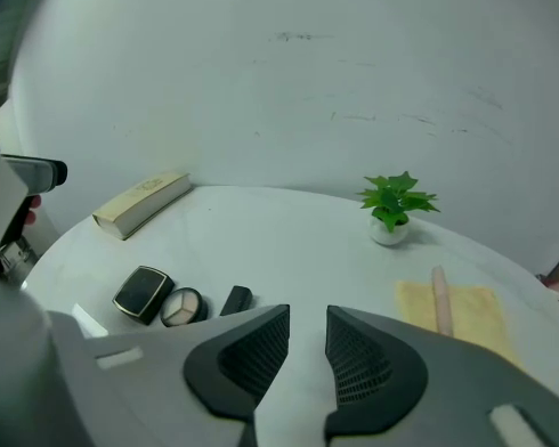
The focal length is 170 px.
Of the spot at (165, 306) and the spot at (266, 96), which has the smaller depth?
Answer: the spot at (165, 306)
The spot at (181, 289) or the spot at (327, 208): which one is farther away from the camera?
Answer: the spot at (327, 208)
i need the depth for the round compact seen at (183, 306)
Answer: 16.8 cm
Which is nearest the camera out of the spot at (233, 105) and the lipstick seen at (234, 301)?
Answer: the lipstick seen at (234, 301)
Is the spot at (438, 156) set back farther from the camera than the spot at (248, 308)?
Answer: yes
